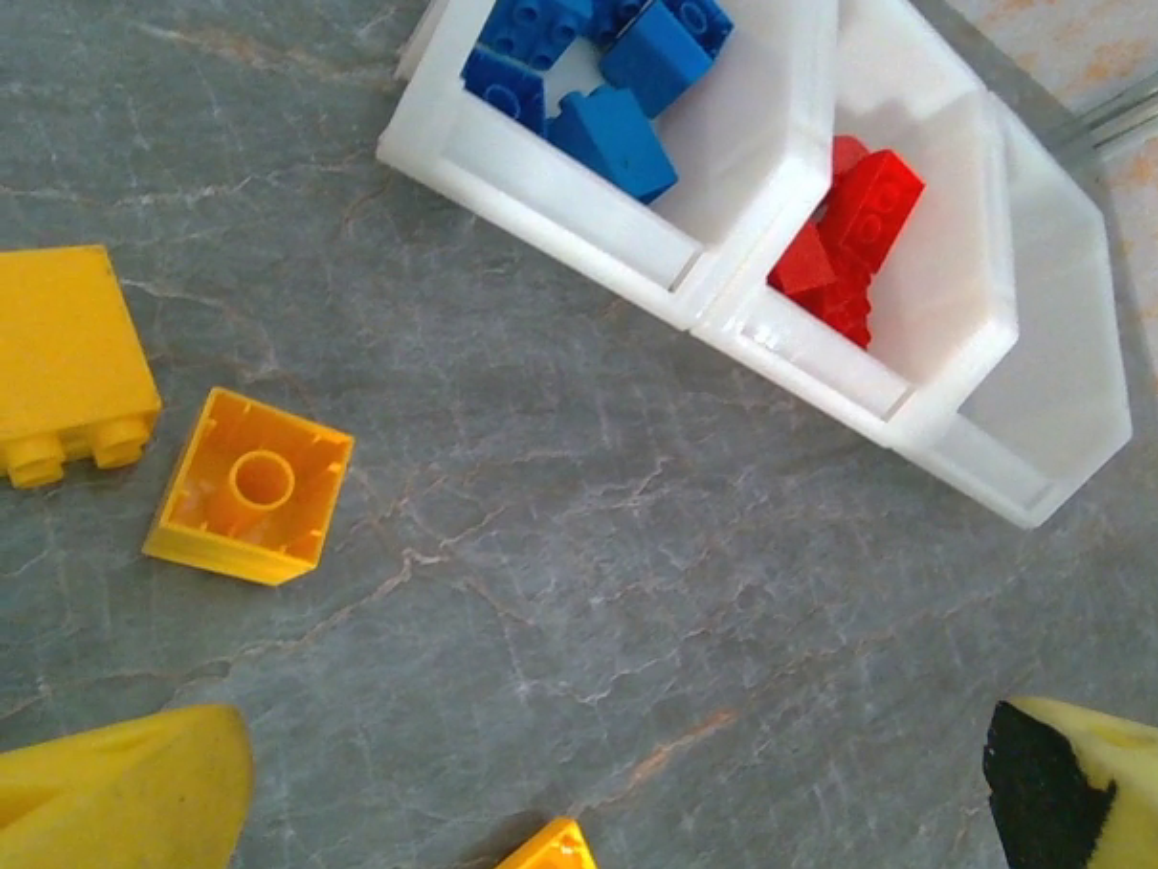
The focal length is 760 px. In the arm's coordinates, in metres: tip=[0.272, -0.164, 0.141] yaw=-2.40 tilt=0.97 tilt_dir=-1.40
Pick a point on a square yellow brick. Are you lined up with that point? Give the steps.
Square yellow brick: pixel (249, 485)
Where the gripper would land if lowered straight down: (302, 724)
Offset right in the image: about -0.028 m
Offset up in the image: about 0.051 m
Image right, in the arm's axes = (cos(yaw), sin(yaw)) = (cos(-2.40), sin(-2.40)) = (-0.737, -0.675)
Image up, in the arm's axes = (-sin(yaw), cos(yaw)) = (0.675, -0.737)
Move = offset right * image right + offset up * image up = -0.028 * (-0.737, -0.675) + 0.051 * (0.675, -0.737) = (0.055, -0.019) m
New position = tip + move = (0.272, -0.164) + (0.055, -0.019) = (0.327, -0.183) m
Length of the move = sqrt(0.055^2 + (-0.019)^2) = 0.058 m
Lined up (within 0.02 m)? 0.058 >= 0.02, so no
